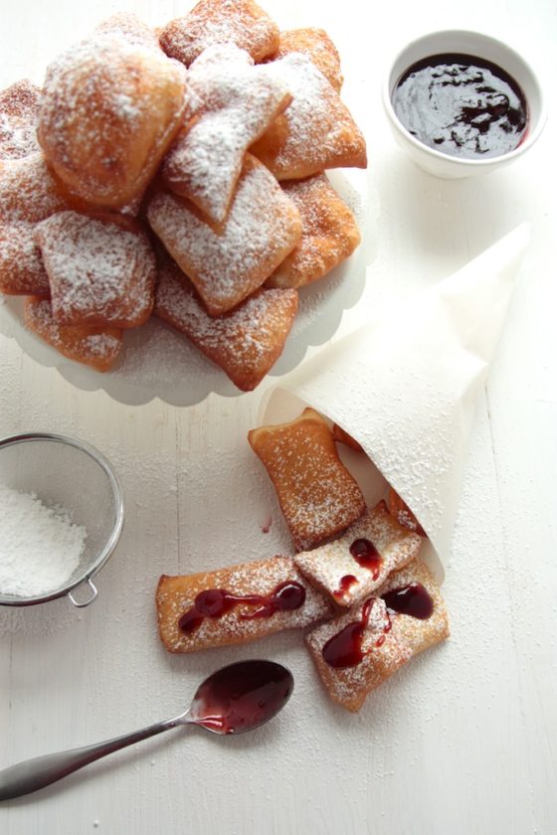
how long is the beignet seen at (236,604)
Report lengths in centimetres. 7.0 centimetres
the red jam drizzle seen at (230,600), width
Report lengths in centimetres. 1.1 centimetres
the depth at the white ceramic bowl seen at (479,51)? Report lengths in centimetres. 62.5 centimetres
